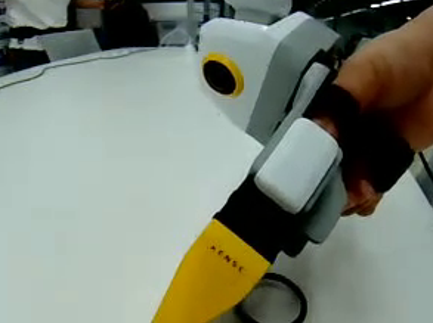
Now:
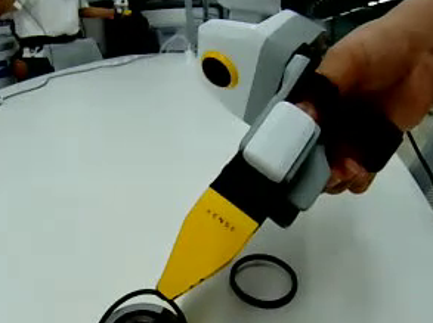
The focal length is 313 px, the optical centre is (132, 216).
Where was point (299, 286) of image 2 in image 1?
[308, 311]
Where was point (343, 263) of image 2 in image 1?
[352, 284]
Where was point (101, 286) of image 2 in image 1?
[93, 306]
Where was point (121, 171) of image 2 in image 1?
[118, 173]
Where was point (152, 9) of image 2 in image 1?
[153, 2]
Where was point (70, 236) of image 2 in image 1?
[60, 246]
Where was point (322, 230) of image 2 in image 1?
[331, 247]
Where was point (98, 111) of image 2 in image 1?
[94, 105]
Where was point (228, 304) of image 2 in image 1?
out of view
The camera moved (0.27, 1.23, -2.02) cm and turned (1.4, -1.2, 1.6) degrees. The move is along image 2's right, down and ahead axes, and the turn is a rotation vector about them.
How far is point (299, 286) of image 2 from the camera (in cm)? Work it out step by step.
Match in image 1: (308, 311)
Lens distortion: too large to triangulate
Depth by eye ~ 17.4 cm
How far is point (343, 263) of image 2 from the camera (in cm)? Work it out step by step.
Match in image 1: (352, 284)
Lens distortion: too large to triangulate
Depth by eye ~ 18.4 cm
